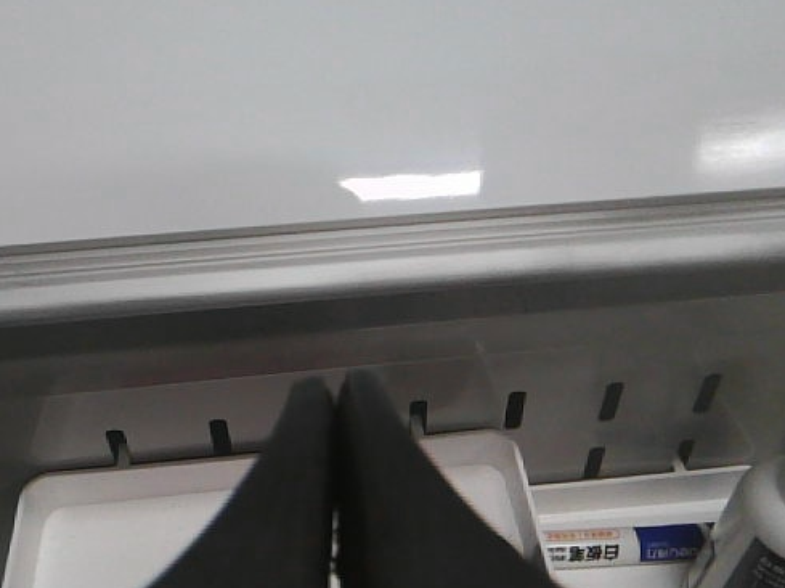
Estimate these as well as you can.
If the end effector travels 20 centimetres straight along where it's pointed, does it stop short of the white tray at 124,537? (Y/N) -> N
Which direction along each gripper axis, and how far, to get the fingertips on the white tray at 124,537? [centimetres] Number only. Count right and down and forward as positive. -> [-8.4, 15.7, 15.3]
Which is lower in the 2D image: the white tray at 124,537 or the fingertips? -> the white tray at 124,537
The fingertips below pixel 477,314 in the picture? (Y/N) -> Y
